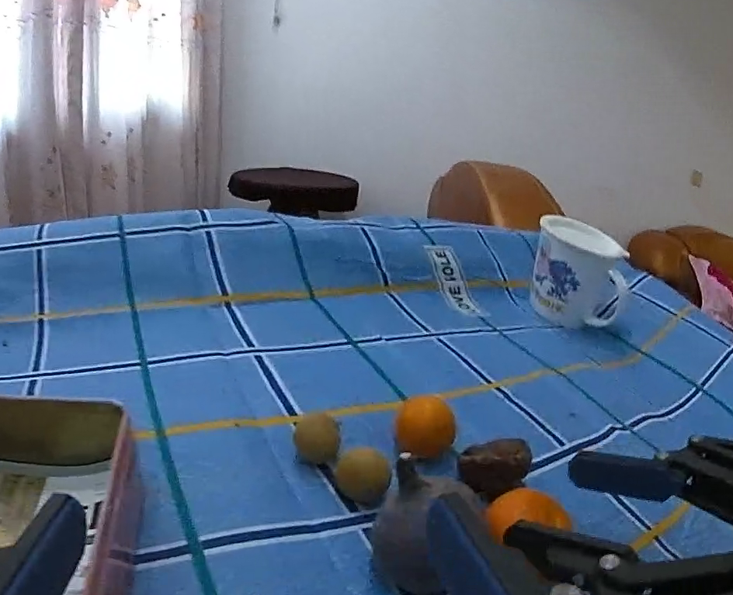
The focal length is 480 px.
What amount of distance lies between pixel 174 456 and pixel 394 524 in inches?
4.73

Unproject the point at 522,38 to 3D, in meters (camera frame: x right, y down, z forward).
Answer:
(0.914, -1.407, 2.213)

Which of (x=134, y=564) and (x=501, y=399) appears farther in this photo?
(x=501, y=399)

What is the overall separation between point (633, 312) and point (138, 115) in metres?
1.823

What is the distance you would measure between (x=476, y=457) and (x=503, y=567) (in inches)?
6.13

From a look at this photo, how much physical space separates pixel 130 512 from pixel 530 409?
0.861ft

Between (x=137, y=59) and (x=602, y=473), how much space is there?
6.539 ft

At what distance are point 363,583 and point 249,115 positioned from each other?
2.590 metres

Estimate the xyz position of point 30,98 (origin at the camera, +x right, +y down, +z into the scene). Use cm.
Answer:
(-88.5, -61.3, 101.0)

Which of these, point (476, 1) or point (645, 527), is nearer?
point (645, 527)

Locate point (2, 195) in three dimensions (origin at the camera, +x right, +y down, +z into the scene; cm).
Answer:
(-94.6, -32.3, 98.6)

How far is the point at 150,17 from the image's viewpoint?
159.1 centimetres

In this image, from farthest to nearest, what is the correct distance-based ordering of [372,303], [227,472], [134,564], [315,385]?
[372,303]
[315,385]
[227,472]
[134,564]

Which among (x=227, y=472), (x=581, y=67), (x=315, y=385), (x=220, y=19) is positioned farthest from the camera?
(x=581, y=67)

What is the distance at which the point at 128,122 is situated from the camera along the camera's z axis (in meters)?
1.578

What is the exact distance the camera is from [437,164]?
8.182 ft

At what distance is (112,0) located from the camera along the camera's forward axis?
129.3 cm

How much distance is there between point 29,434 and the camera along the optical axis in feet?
0.571

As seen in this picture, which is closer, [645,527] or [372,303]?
[645,527]

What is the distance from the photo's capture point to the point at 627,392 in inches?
14.45

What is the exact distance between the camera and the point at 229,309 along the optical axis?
37.6 cm

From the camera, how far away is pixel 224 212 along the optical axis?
436 millimetres

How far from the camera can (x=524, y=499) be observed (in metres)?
0.186
